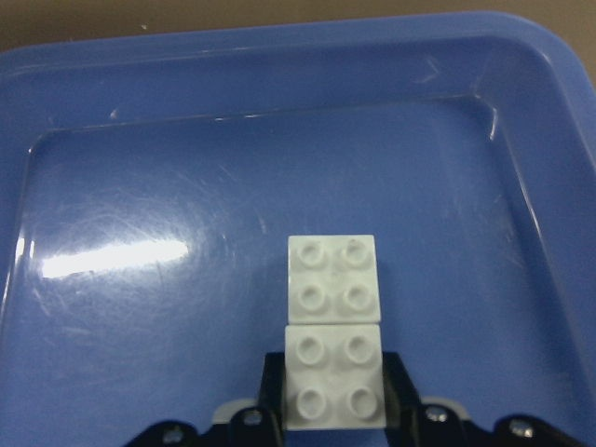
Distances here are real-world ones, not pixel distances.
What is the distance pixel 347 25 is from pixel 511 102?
0.270ft

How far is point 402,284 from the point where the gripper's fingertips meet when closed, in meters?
0.046

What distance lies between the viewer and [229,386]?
15.8 centimetres

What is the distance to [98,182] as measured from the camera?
0.191m

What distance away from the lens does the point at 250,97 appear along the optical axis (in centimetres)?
19.9

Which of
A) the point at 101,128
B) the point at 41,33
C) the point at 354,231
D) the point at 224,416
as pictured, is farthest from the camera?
the point at 41,33

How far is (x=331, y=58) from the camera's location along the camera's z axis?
0.617ft

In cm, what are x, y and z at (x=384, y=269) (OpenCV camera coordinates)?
(3.4, 1.9, 17.5)

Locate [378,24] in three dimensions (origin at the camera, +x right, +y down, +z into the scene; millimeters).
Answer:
(34, -86, 187)

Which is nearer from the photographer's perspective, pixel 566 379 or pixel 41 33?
pixel 566 379

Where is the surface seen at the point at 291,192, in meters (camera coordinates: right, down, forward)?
(-0.003, -0.014, 0.189)

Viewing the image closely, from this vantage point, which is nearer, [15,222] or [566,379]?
[566,379]

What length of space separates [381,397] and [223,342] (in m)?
0.062

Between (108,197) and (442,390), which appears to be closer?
(442,390)

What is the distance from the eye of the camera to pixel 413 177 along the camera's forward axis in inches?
7.54

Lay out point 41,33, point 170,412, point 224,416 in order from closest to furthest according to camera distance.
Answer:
point 224,416 → point 170,412 → point 41,33

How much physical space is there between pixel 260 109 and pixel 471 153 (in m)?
0.099

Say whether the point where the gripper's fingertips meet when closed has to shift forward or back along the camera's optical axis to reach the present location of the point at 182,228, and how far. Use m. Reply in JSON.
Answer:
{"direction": "forward", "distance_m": 0.022}

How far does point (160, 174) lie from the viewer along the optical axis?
0.631 ft

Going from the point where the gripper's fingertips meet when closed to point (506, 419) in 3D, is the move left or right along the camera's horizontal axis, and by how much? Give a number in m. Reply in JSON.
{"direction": "right", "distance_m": 0.040}

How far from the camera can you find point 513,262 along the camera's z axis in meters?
0.176

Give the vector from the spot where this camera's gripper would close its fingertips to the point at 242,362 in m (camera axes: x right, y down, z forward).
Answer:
(-0.033, -0.006, 0.001)

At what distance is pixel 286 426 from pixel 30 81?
17.2cm

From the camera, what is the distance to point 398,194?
0.618 feet

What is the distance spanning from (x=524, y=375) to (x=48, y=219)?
0.200 m

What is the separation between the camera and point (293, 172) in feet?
0.632

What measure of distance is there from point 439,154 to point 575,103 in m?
0.055
